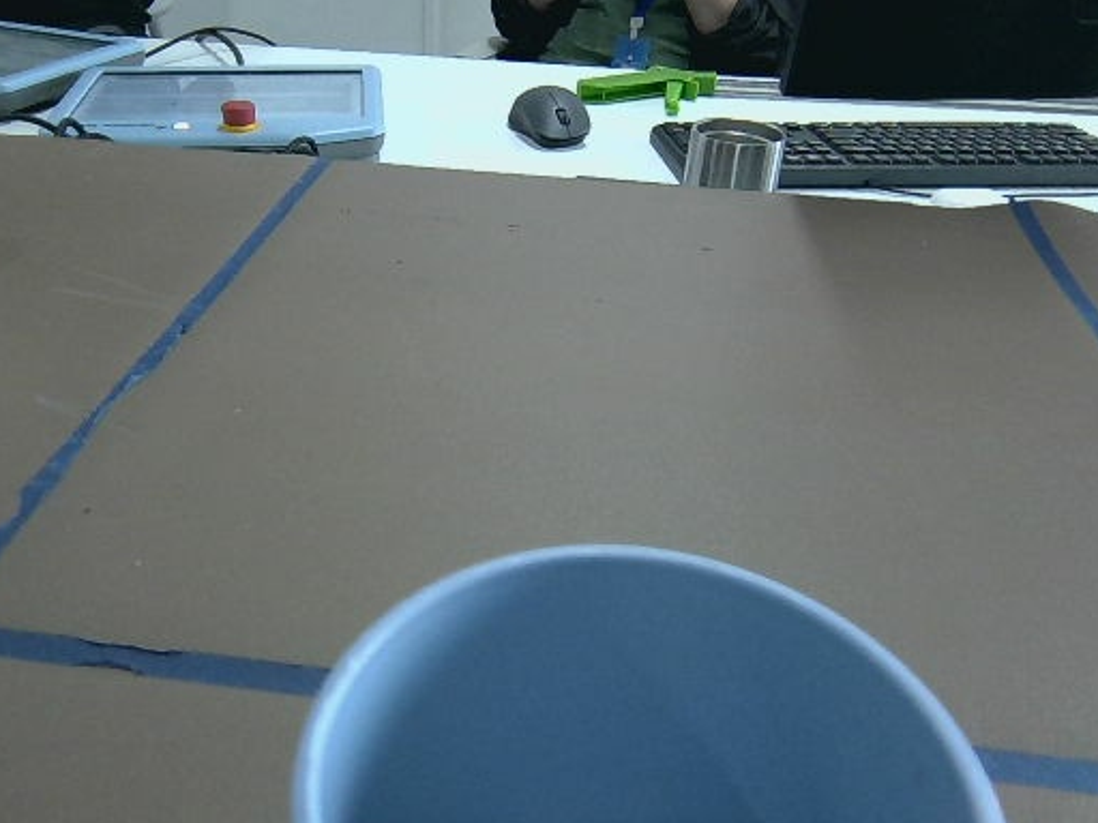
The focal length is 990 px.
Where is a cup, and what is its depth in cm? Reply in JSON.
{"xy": [607, 761], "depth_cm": 16.1}
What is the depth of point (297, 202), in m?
0.54
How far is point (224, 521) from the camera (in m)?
0.31
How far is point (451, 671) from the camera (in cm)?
14.4
